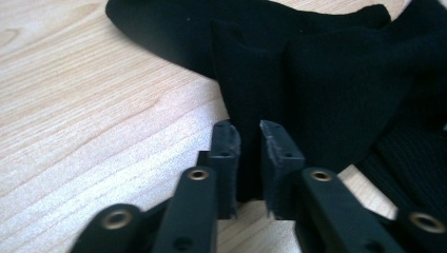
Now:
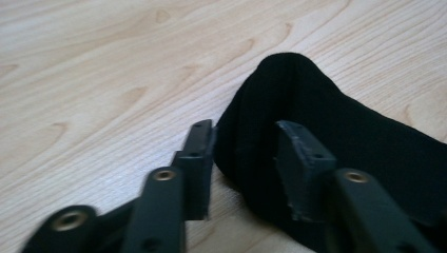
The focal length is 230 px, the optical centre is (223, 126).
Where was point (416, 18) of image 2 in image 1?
out of view
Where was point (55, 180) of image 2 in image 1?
[8, 70]
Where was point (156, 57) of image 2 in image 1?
out of view
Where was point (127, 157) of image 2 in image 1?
[79, 53]
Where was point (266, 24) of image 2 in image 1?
out of view
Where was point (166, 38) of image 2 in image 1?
out of view
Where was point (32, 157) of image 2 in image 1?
out of view
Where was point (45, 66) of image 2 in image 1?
out of view
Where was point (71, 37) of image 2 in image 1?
out of view
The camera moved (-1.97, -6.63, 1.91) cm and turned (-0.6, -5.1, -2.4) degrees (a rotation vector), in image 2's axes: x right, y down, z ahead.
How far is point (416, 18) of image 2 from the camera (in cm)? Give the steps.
In image 1: out of view, so can't triangulate
Estimated depth ≈ 17.6 cm
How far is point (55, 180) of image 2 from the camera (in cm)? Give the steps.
In image 1: (8, 70)
Lens distortion: small
With the camera's turn undone = (8, 70) rotated by (0.6, 5.1, 2.4) degrees = (45, 64)
Disparity in y = 64 − 180 = -116 px
Pixels from centre = 64 − 126 = -62 px
Depth = (focal length × move down − pixels from centre × move ahead) / disparity = (230 × (-6.63) − (-62) × 1.91) / (-116) = (-1524.9 − (-118.42)) / (-116) = -1406.48 / (-116) = 12.1 cm
